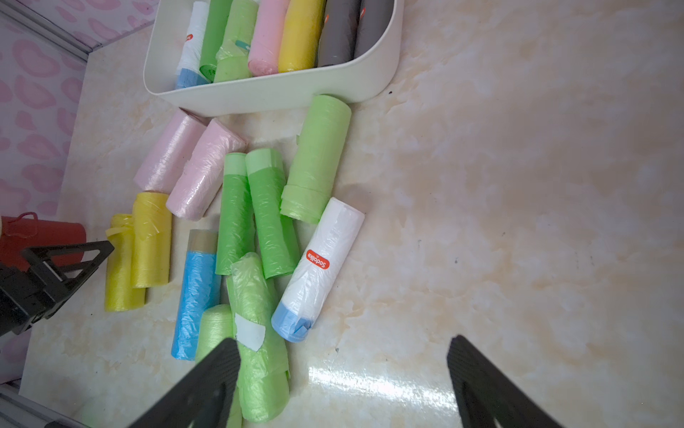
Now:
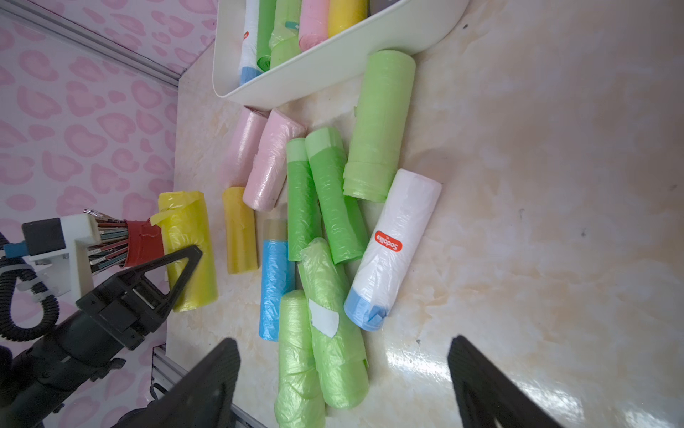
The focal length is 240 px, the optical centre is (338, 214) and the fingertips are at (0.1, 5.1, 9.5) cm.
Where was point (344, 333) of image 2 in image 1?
[270, 346]
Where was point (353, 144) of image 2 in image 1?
[293, 170]
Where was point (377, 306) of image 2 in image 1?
[303, 318]
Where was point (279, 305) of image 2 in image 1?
[199, 320]
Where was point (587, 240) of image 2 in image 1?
[458, 266]
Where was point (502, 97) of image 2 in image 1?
[411, 153]
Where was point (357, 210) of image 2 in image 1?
[291, 229]
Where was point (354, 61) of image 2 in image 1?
[299, 96]
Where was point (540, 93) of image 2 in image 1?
[435, 156]
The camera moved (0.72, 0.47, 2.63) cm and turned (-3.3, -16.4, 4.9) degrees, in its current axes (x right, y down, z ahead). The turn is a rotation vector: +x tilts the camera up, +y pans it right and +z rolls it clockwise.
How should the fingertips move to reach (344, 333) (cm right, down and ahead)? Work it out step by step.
In image 1: (270, 346)
Lens distortion: small
Without the rotation = (270, 346) rotated by (3.3, 16.4, -4.9) degrees = (351, 327)
Shift in x = 351 - 344 = 7 px, too small to triangulate
Estimated depth ~ 24.5 cm
Right of the camera ~ 0.6 cm
Down from the camera ~ 11.3 cm
Offset = (right, down, depth) - fingertips = (0.6, 11.3, 24.5) - (0.1, 5.1, 9.5) = (0.5, 6.2, 15.0) cm
If I closed now, would that point be between the fingertips? no
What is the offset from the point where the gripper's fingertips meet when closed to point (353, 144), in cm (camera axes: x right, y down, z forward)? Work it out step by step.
In image 1: (293, 170)
Lens distortion: small, but non-square pixels can throw off triangulation
Estimated depth ~ 24.5 cm
Right of the camera ~ 1.5 cm
Down from the camera ~ -6.7 cm
Offset = (right, down, depth) - fingertips = (1.5, -6.7, 24.5) - (0.1, 5.1, 9.5) = (1.4, -11.8, 15.0) cm
If I closed now, would that point be between the fingertips? no
